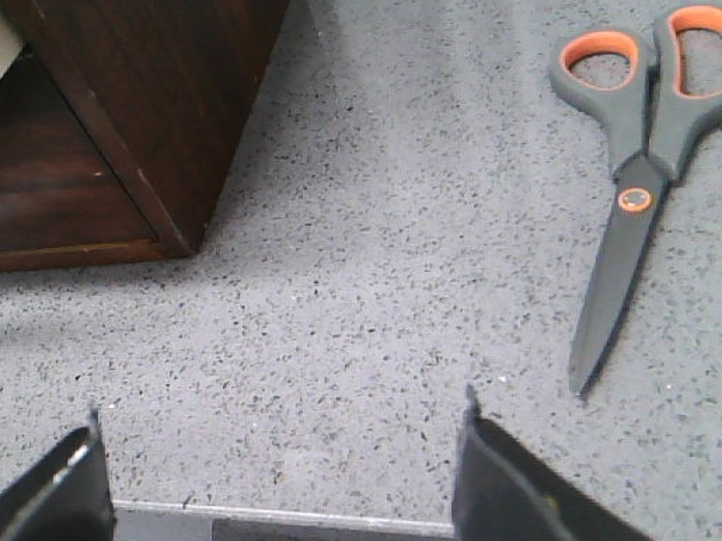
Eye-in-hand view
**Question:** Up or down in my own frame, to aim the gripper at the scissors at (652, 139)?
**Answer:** Up.

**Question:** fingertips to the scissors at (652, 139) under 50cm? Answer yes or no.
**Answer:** Yes.

